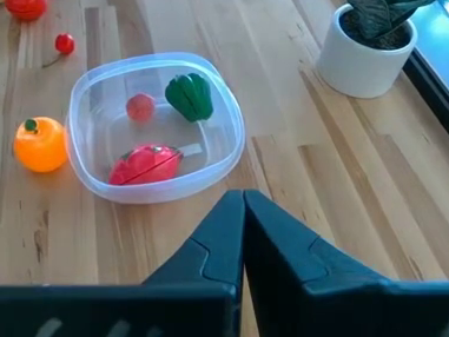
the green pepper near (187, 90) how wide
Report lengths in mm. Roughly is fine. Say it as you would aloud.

forty-seven millimetres

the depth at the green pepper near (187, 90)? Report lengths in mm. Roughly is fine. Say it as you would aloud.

four hundred fourteen millimetres

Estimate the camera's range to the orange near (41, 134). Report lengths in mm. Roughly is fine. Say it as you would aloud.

three hundred seventy-two millimetres

